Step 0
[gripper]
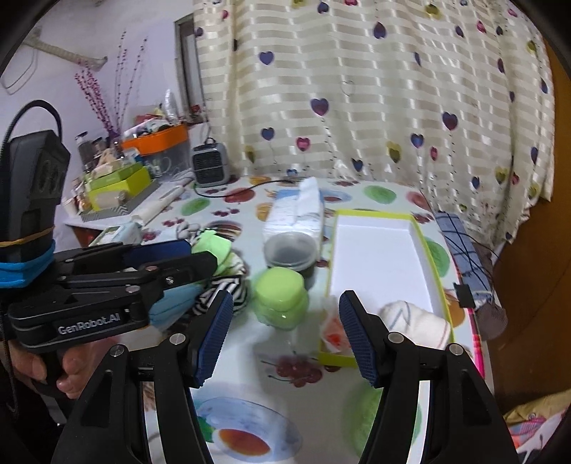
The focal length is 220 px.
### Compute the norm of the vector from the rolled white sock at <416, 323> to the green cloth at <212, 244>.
28.7 cm

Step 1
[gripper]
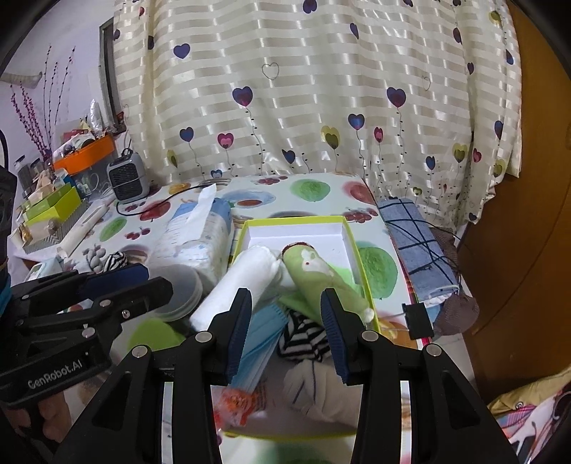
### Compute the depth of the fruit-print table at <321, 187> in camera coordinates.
46.1 cm

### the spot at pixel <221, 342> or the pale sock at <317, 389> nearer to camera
the spot at pixel <221, 342>

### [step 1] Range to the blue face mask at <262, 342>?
17.2 cm

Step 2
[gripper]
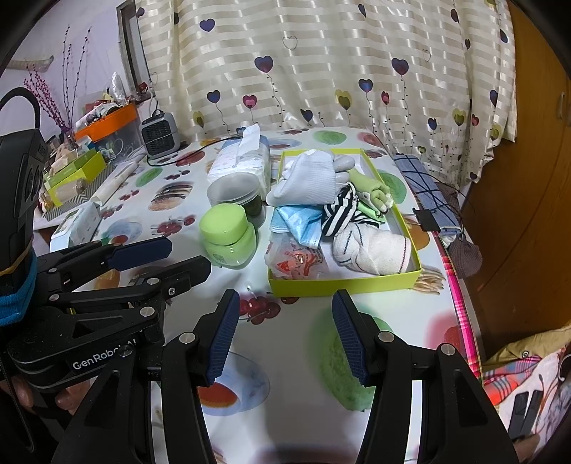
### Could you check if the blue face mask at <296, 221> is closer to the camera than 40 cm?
yes

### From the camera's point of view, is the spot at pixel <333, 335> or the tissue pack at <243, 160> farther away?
the tissue pack at <243, 160>

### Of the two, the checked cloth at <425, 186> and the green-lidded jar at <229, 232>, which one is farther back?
the checked cloth

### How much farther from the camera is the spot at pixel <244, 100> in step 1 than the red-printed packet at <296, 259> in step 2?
34.2 cm

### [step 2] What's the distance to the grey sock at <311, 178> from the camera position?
19.2 cm

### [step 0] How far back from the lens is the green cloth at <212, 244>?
31.9 cm

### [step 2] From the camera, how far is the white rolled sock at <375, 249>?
19.1 cm

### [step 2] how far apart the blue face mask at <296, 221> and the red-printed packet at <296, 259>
3.7 cm

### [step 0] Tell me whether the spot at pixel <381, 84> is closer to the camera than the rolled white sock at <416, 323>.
no

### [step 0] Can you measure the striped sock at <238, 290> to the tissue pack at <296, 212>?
13.7 cm

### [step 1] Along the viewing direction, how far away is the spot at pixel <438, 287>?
44.4 cm

